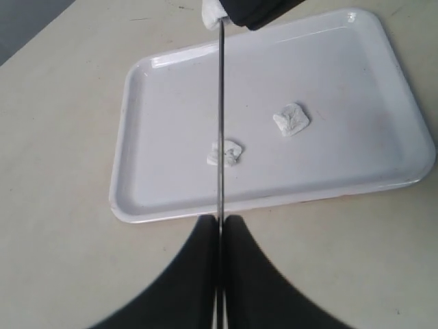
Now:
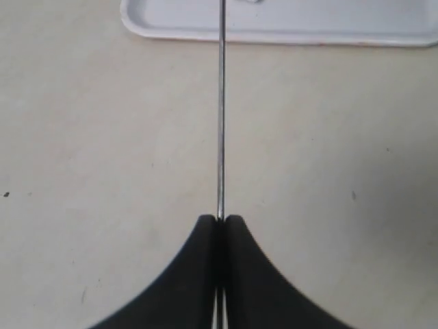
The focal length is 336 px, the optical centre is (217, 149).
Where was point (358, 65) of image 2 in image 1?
[347, 217]
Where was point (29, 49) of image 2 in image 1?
[31, 255]
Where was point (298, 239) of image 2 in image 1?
out of view
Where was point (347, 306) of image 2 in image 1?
out of view
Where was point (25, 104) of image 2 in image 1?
[33, 319]
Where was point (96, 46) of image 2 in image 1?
[92, 239]
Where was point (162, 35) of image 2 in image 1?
[151, 219]
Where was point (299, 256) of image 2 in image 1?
out of view
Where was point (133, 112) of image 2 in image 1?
hidden
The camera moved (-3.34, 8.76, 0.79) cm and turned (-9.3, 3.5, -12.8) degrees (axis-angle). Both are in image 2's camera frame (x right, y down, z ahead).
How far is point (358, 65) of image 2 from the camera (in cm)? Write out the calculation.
In image 1: (347, 217)
Lens distortion: small
Corrected for the turn = (347, 217) rotated by (9.3, -3.5, 12.8) degrees = (310, 185)
Disparity in y = 185 - 65 = 120 px
Pixels from centre = 185 - 149 = 36 px
Depth = (focal length * move down - pixels from centre * move ahead) / disparity = (336 * 8.76 - 36 * 0.79) / 120 = (2943.36 - 28.44) / 120 = 2914.92 / 120 = 24.3 cm
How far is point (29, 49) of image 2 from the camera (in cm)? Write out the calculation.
In image 1: (31, 255)
Lens distortion: small
Corrected for the turn = (31, 255) rotated by (9.3, -3.5, 12.8) degrees = (-4, 155)
Disparity in y = 155 - 49 = 106 px
Pixels from centre = 155 - 149 = 6 px
Depth = (focal length * move down - pixels from centre * move ahead) / disparity = (336 * 8.76 - 6 * 0.79) / 106 = (2943.36 - 4.74) / 106 = 2938.62 / 106 = 27.7 cm
